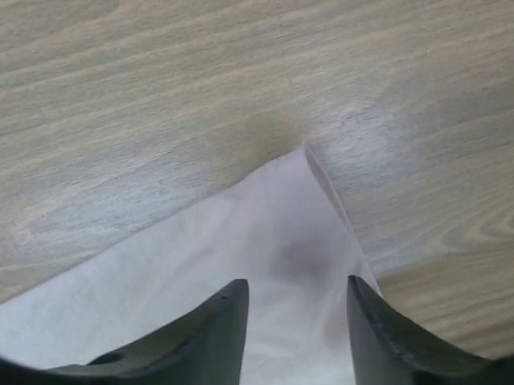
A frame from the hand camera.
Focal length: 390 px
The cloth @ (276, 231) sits 21 cm from the camera.
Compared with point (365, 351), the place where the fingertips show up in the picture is higher.
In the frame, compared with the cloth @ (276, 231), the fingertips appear lower.
